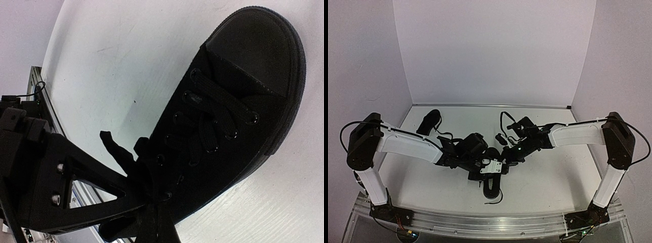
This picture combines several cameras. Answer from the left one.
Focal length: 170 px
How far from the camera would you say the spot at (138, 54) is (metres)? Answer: 0.205 metres
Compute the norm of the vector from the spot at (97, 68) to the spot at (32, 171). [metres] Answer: 0.212 metres
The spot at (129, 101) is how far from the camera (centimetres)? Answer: 21.6 centimetres
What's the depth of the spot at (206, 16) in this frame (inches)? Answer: 5.8 inches
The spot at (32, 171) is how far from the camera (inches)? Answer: 3.4 inches
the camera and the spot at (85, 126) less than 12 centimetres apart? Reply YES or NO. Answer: NO
